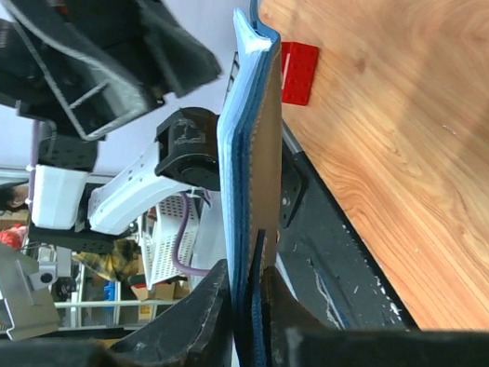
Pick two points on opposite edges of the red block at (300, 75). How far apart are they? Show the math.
Physical size: about 6.3 cm
Edges: (300, 44), (300, 104)
Size in the image = 104 - 44 = 60 px
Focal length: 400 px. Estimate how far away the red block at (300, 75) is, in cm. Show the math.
Distance from the camera = focal length * physical size / size in the image = 400 * 6.3 / 60 = 42.0 cm
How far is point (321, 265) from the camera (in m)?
0.41
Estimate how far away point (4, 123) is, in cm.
71.1
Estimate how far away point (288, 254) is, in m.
0.47
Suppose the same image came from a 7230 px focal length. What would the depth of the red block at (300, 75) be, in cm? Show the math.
Distance from the camera = focal length * physical size / size in the image = 7230 * 6.3 / 60 = 759.1 cm
